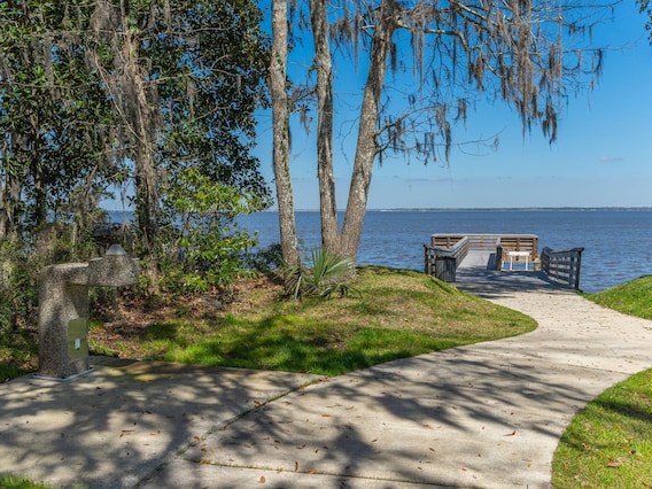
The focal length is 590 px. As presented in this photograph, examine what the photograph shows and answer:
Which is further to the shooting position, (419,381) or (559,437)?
(419,381)

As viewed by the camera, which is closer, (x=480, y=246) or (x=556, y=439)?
(x=556, y=439)

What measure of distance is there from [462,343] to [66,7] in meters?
8.13

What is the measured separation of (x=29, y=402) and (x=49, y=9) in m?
7.25

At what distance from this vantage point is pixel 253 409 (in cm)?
532

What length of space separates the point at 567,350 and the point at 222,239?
5.54 metres

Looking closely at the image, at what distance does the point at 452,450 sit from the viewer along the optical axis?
444cm

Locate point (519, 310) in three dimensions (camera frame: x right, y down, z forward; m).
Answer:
(3.96, 1.35, 12.31)

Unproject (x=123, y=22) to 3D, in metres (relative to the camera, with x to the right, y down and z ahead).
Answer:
(-3.23, -3.54, 9.40)

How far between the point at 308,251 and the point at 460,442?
6.81 m

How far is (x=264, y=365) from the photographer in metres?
7.16

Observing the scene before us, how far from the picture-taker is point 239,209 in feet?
32.6

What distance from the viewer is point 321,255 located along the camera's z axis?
34.8 feet

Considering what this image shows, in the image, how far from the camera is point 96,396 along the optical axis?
5537 millimetres

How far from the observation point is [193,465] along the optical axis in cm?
411

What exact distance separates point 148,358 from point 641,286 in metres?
11.9

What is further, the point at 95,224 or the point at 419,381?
the point at 95,224

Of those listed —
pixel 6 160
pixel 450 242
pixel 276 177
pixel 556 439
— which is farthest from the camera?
pixel 450 242

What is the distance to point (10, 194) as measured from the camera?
9.94m

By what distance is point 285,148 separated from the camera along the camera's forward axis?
457 inches

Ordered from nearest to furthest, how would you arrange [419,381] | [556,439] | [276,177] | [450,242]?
[556,439], [419,381], [276,177], [450,242]

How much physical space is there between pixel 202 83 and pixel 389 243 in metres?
57.8

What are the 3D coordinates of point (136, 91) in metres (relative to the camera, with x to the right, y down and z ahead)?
(-2.91, -2.35, 9.04)
